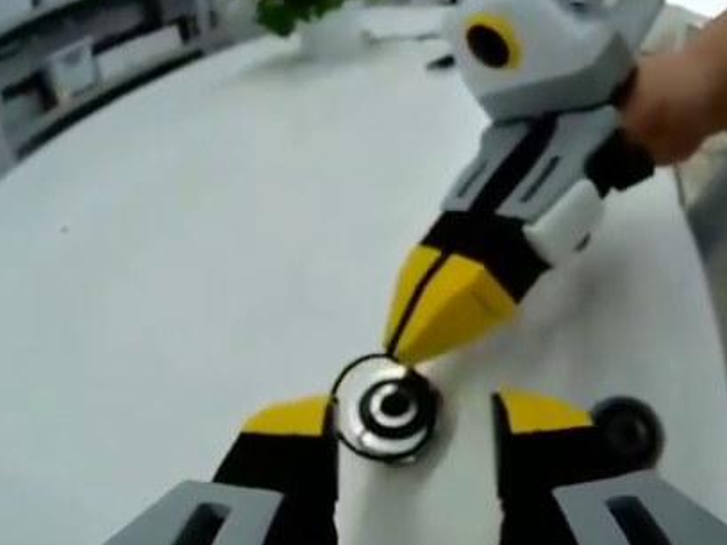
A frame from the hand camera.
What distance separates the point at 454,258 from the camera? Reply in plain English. The picture puts the point at 454,258 at a depth of 14.4 cm.
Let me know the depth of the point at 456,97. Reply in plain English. The point at 456,97 lies at roughly 45.2 cm from the camera.
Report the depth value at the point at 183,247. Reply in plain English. The depth of the point at 183,247 is 28.4 cm.
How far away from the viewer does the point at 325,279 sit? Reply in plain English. From where the picture was taken, the point at 325,279 is about 24.1 cm away.
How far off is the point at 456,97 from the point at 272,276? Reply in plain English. The distance from the point at 272,276 to the point at 456,97 is 35.8 cm.
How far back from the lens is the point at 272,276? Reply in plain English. The camera sees the point at 272,276 at a depth of 24.9 cm.
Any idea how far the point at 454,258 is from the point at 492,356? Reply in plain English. Measured point to point, the point at 454,258 and the point at 492,356 are 7.0 cm apart.
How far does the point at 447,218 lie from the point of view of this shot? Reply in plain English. The estimated depth of the point at 447,218 from the camera is 17.0 cm.
